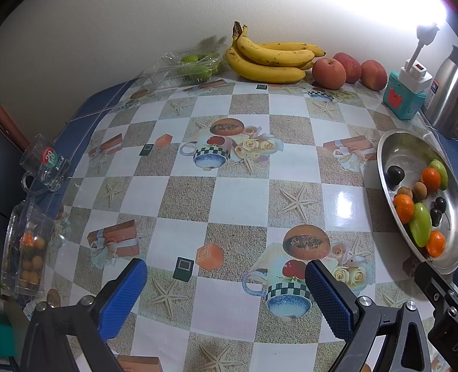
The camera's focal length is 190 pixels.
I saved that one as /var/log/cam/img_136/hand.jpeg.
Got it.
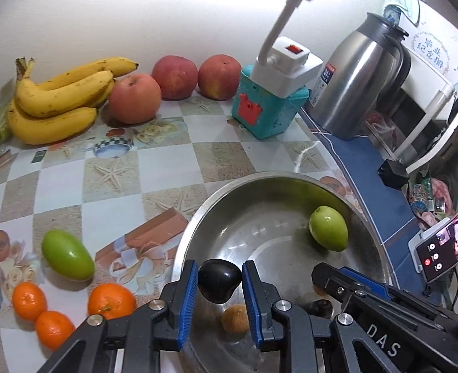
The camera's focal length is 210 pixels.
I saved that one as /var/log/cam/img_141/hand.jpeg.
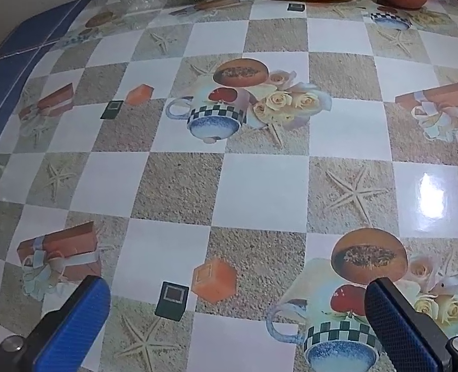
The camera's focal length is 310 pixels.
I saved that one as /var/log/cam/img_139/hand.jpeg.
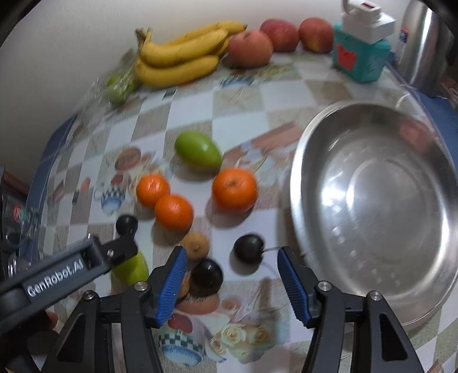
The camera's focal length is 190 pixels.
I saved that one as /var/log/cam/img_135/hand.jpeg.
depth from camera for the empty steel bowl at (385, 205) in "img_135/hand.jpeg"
13.5cm
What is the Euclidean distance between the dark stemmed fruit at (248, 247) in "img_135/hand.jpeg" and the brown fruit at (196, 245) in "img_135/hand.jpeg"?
4.2cm
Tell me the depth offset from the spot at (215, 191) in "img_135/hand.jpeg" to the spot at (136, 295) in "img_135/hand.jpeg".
-9.0cm
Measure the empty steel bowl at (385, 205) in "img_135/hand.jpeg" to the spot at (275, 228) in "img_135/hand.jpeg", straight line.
11.8cm
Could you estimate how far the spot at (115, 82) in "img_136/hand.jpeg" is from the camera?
49.7cm
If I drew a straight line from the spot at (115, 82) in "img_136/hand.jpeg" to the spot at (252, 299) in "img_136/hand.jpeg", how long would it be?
70.8cm
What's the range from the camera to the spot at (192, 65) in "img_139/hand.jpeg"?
30.1cm
